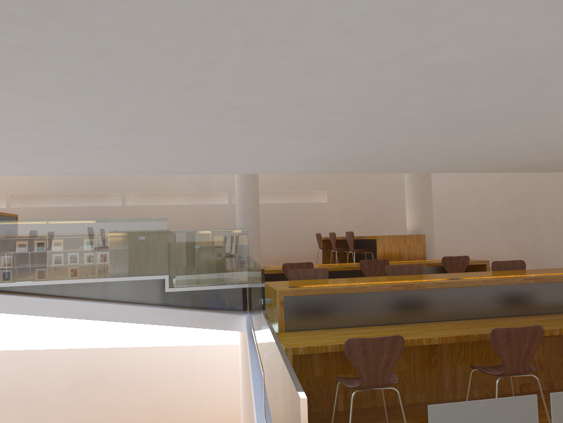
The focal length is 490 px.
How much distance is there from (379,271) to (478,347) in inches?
86.5

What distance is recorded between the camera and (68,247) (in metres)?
6.21

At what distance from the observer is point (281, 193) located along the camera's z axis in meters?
10.9

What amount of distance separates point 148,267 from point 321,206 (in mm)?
5201

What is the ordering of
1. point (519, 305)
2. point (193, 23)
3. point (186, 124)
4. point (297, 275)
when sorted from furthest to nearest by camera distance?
point (297, 275)
point (519, 305)
point (186, 124)
point (193, 23)

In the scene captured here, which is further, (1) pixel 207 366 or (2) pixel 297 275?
(1) pixel 207 366

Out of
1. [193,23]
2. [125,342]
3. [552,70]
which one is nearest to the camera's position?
[193,23]

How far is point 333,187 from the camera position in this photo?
10.9 metres

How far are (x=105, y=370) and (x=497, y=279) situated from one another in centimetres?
831

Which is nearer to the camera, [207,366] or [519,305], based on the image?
[519,305]

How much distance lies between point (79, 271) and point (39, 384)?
4.79m

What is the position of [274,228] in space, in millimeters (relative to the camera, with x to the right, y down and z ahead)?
(-162, 365, 10609)

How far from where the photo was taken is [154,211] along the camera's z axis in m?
10.2

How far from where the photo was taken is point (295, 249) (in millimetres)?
10667

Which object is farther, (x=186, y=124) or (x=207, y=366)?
(x=207, y=366)

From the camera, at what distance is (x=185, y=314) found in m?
6.51

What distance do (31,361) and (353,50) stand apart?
10.7 metres

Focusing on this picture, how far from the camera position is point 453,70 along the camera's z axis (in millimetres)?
720

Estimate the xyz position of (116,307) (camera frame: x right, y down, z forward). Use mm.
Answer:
(-2131, 1237, 6288)

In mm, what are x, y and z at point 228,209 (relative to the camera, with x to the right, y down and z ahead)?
(-1138, -53, 10454)

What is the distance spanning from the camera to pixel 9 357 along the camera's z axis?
31.2 feet

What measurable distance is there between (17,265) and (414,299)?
4.84 m

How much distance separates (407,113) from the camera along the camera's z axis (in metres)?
0.97
